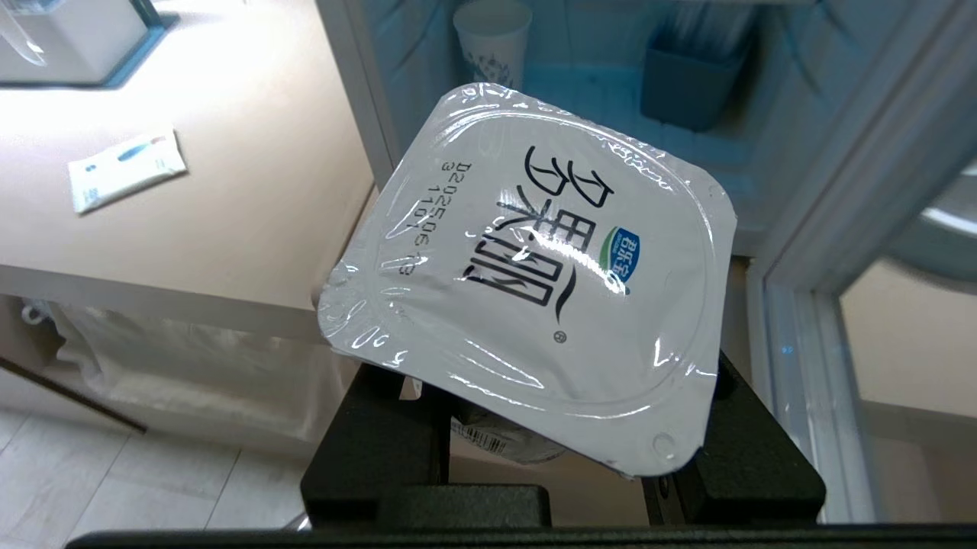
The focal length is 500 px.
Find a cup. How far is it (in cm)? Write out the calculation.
Position in the image: (493, 21)
Endpoints: (459, 35), (526, 46)
Size in pixels = √((526 − 459)² + (46 − 35)²) = 68 px
Real size ≈ 6.4 cm
Distance from the camera = focal length × real size / size in pixels = 500 × 6.4 / 68 = 47.1 cm
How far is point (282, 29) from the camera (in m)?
0.773
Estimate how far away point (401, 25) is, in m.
0.385
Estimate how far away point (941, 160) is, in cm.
25.1
